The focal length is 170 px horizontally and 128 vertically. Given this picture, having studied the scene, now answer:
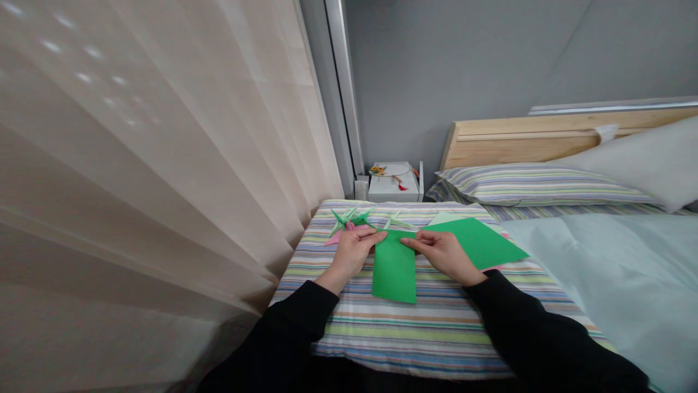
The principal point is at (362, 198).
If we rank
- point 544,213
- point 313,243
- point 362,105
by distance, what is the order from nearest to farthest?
point 313,243 → point 544,213 → point 362,105

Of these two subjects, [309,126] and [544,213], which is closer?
[309,126]

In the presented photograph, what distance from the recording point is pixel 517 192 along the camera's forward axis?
2.325ft

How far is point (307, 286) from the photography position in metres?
0.286

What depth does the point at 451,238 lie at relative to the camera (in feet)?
0.944

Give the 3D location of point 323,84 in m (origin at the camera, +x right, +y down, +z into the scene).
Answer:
(-0.131, -0.514, 0.586)

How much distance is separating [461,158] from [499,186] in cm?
44.9

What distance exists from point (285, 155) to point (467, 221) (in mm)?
481

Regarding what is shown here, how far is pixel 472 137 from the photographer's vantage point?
98.6cm

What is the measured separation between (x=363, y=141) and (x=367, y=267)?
1093 mm

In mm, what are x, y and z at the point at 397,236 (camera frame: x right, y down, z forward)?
(65, 93, 320)

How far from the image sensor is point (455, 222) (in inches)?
17.48

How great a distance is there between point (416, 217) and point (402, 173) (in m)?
0.613

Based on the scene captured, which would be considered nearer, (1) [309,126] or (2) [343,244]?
(2) [343,244]

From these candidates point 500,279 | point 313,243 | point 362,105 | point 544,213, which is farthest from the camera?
point 362,105

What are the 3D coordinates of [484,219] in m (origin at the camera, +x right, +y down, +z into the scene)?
(0.323, 0.073, 0.456)

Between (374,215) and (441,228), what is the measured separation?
17.7 centimetres

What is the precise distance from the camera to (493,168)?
791 mm

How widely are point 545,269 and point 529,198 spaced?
457mm

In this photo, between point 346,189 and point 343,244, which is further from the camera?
point 346,189

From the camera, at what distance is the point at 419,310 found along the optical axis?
276 mm

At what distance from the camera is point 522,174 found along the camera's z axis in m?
0.773

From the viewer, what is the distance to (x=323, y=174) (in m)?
0.577
